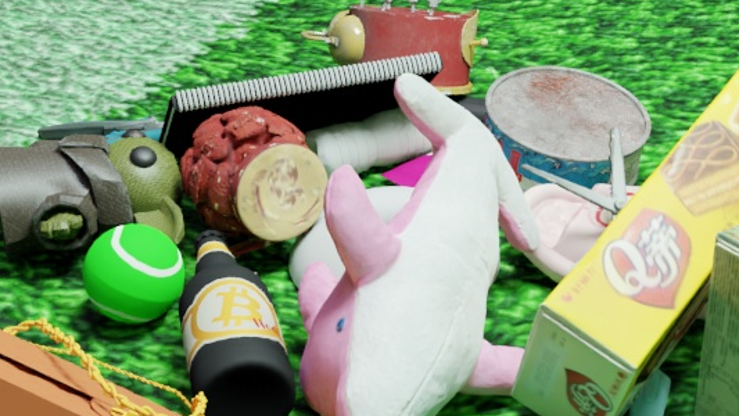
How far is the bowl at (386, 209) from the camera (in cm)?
89.2
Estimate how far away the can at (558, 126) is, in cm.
100.2
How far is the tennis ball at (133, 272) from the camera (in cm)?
83.5
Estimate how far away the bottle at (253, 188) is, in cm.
90.9
